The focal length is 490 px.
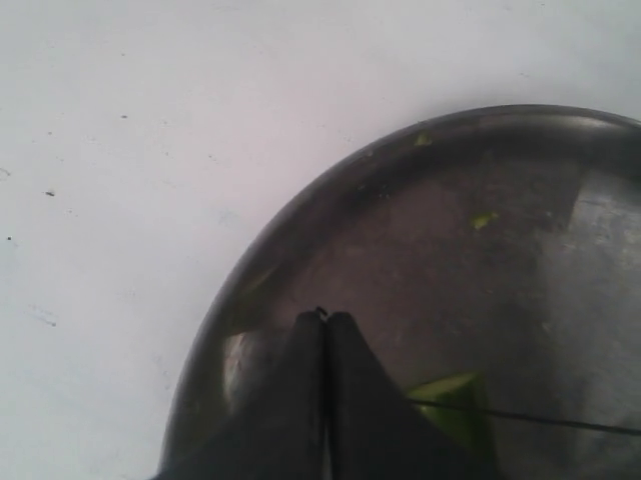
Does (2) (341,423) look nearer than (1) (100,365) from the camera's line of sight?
Yes

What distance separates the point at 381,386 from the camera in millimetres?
83

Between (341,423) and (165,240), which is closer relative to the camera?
(341,423)

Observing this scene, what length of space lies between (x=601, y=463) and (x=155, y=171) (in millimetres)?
192

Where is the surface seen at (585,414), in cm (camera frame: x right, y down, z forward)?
(9.3, 6.9, 17.4)

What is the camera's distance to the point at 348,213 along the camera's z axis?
0.18 meters

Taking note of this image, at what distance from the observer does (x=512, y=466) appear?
0.17m

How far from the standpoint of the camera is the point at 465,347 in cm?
17.8

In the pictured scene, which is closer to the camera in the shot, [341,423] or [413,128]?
[341,423]

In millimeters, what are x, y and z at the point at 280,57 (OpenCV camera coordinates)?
(-17, -70, 215)

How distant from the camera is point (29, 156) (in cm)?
19.4

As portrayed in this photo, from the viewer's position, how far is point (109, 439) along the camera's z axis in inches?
6.55

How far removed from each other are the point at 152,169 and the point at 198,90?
3.9cm

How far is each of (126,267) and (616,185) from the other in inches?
7.55

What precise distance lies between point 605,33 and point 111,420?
0.863ft

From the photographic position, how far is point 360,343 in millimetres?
99

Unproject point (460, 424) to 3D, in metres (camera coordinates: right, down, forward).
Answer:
(0.048, 0.070, 0.168)

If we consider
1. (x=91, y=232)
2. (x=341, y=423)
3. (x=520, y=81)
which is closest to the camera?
(x=341, y=423)

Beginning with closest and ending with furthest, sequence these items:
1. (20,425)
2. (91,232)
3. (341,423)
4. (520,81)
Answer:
(341,423) → (20,425) → (91,232) → (520,81)

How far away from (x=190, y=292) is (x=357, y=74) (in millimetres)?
115

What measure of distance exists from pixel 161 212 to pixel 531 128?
147 millimetres

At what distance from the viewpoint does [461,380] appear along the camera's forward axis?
0.569ft

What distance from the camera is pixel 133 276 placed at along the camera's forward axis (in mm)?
183
